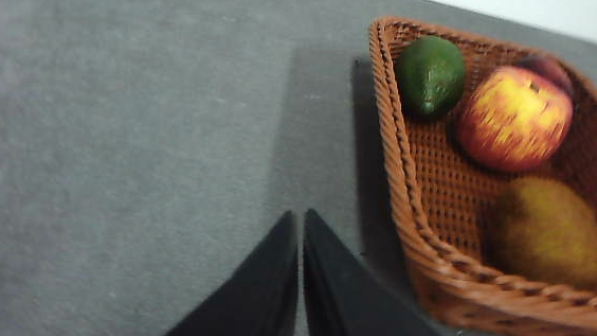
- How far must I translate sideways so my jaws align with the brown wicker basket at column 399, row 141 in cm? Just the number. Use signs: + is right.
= +5.5
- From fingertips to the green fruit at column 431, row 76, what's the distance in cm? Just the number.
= 26.6
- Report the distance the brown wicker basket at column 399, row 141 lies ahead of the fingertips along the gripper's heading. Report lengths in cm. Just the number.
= 14.7
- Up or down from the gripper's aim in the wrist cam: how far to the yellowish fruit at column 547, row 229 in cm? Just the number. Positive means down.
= +7.5
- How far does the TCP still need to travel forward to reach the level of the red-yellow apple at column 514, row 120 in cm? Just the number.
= 19.1
